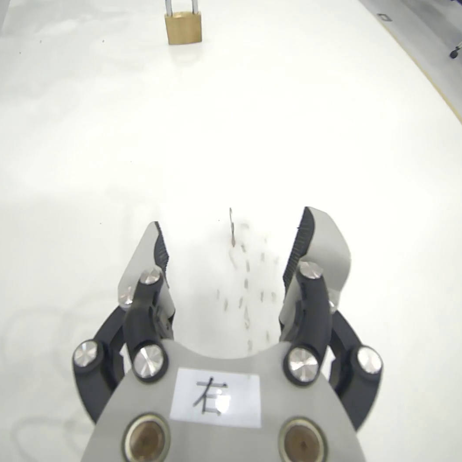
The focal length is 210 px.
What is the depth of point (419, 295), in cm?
17.0
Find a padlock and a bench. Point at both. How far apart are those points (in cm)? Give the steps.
Padlock: at (184, 29), depth: about 24.7 cm
Bench: at (66, 131), depth: about 21.7 cm
Offset across the image: about 18.5 cm
Depth offset = 24.7 - 21.7 = 3.0 cm
Straight-line distance = sqrt(offset across the image^2 + depth offset^2) = sqrt(18.5^2 + 3.0^2) = 18.7 cm
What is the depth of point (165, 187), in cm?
19.6
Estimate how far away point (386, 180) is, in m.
0.206
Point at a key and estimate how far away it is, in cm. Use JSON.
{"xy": [231, 226], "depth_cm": 18.4}
